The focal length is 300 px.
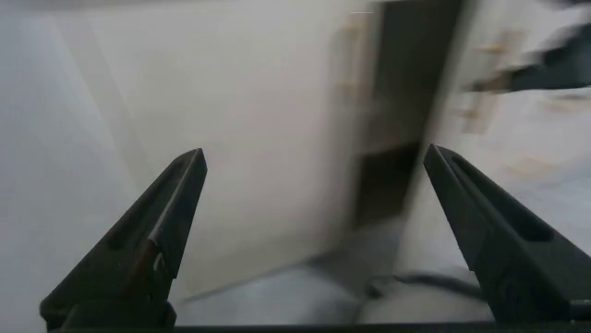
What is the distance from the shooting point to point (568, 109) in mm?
621

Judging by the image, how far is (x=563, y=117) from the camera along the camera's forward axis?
63.4 cm

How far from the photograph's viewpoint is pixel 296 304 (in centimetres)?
79.2

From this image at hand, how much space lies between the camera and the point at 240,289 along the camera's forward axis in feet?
2.669
